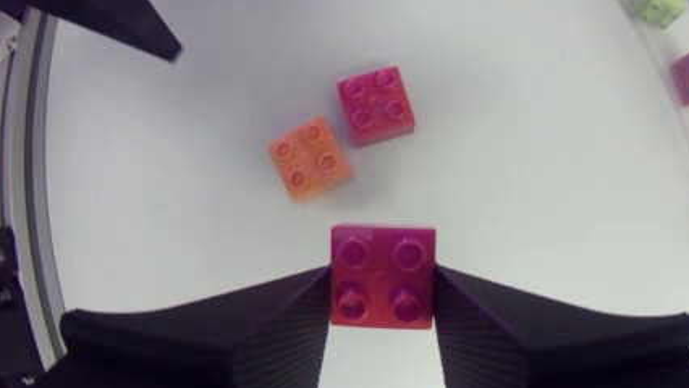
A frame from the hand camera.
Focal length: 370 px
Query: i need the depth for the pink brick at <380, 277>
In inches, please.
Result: 4.0 inches.
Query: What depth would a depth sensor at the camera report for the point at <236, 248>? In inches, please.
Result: 7.7 inches.
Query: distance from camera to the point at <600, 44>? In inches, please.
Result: 6.9 inches.
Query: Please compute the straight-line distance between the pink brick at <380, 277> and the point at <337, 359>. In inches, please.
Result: 4.1 inches.
